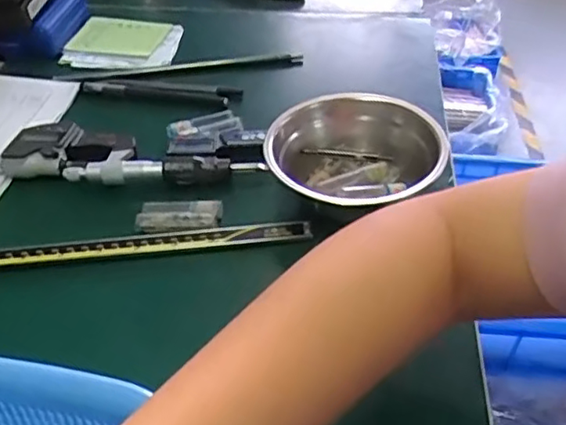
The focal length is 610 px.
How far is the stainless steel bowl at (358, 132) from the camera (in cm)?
45.2
